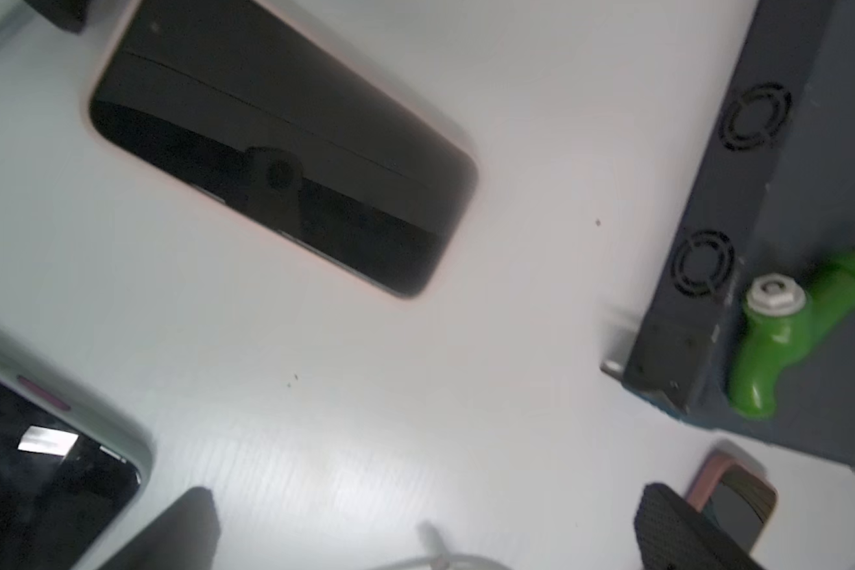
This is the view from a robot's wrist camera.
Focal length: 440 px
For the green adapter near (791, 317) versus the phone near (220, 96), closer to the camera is the phone.
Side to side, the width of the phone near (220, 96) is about 7.1 centimetres.
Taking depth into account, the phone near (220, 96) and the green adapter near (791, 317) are 26.7 centimetres apart.
